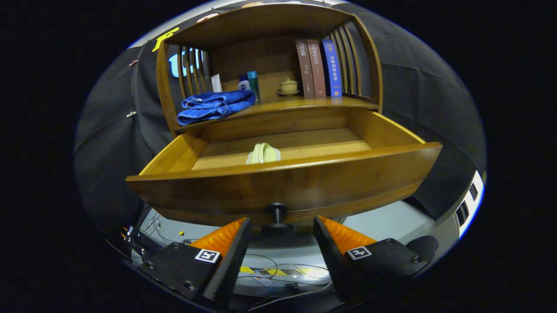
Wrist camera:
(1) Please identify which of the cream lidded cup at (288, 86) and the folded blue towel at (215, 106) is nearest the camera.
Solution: The folded blue towel
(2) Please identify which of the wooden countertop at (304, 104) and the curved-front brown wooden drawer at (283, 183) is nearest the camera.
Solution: The curved-front brown wooden drawer
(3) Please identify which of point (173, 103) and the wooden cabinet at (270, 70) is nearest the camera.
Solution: Point (173, 103)
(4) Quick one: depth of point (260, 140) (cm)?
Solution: 42.7 cm
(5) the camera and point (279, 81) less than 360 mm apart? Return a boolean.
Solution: False
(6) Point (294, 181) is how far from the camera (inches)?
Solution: 5.4 in
